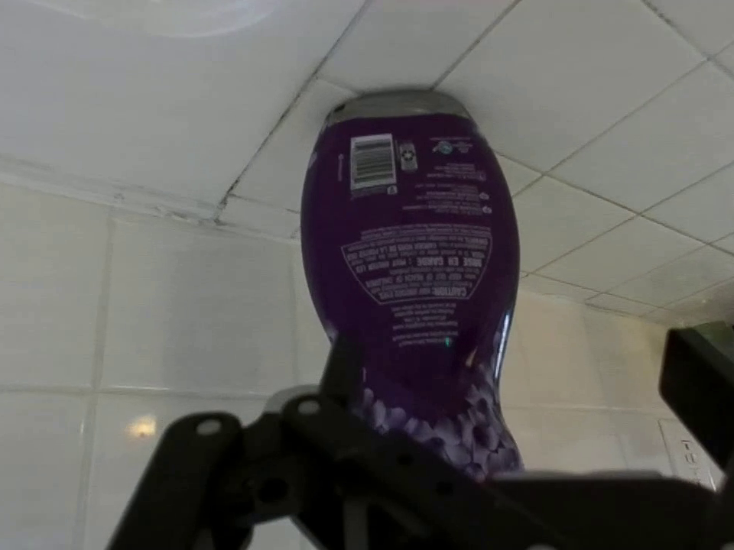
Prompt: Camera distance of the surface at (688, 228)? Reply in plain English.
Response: The depth of the surface at (688, 228) is 444 mm.

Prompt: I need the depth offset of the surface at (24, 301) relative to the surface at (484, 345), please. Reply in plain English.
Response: The distance from the camera to the surface at (24, 301) exceeds that to the surface at (484, 345) by 66 mm.

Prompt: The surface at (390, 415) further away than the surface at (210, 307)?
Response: No.

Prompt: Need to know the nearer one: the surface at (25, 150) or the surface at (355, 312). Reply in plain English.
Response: Weighing the surface at (25, 150) against the surface at (355, 312) for camera distance, the nearer is the surface at (355, 312).

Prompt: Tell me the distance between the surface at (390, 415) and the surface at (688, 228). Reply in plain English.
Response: The vector from the surface at (390, 415) to the surface at (688, 228) has a length of 358 mm.

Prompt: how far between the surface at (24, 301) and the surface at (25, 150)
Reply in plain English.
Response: The distance from the surface at (24, 301) to the surface at (25, 150) is 78 mm.

